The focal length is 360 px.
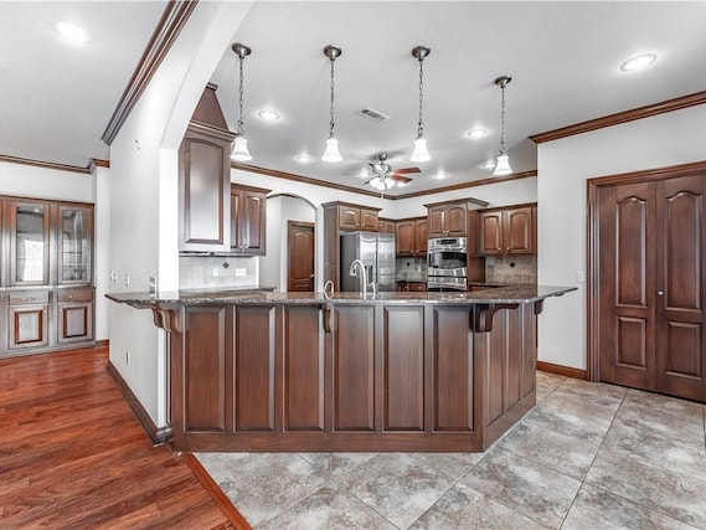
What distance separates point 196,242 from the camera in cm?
284

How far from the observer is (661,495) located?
6.28 ft

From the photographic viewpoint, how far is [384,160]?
504 cm

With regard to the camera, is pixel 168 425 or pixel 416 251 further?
pixel 416 251

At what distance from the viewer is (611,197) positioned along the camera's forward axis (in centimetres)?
365

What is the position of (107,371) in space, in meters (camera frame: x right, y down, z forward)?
(-2.79, 1.22, 4.19)

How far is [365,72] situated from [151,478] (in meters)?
3.08

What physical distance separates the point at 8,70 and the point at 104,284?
327cm

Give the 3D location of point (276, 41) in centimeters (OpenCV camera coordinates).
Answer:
(-50, -147, 240)

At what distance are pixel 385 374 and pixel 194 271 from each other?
2.62 meters

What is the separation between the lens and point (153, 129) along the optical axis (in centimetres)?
267

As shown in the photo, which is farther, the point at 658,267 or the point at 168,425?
the point at 658,267

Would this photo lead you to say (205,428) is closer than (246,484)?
No

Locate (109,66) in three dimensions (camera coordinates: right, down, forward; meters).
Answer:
(-1.80, -1.47, 2.73)

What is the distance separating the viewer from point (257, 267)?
15.6ft

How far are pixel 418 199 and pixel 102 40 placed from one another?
224 inches

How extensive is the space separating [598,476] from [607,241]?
246 centimetres

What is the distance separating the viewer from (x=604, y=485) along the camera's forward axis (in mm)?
2008

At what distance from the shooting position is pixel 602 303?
146 inches

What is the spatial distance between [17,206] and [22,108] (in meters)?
2.04

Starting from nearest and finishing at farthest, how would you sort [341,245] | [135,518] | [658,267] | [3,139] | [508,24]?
[135,518], [508,24], [658,267], [3,139], [341,245]

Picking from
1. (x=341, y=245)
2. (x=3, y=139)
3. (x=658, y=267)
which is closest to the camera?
(x=658, y=267)

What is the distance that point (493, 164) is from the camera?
528cm
